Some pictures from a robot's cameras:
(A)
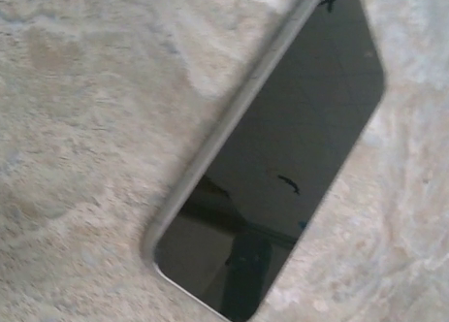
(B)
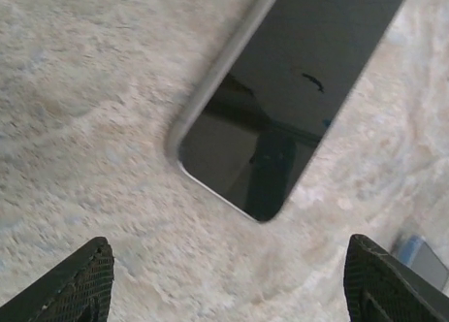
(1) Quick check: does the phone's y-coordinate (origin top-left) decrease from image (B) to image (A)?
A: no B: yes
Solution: A
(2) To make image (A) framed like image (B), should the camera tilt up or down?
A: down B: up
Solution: A
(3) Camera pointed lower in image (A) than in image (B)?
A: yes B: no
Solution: B
